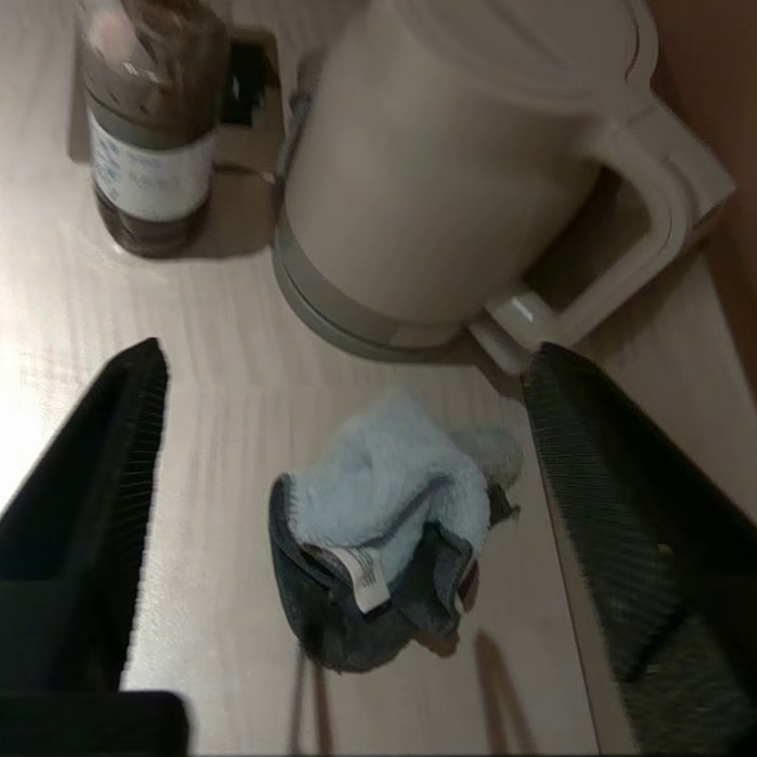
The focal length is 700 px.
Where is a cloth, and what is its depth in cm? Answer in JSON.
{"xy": [382, 509], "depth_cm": 29.0}
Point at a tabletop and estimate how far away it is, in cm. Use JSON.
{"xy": [208, 358], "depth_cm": 38.8}
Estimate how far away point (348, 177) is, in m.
0.315
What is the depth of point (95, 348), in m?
0.379
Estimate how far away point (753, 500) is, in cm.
25.5
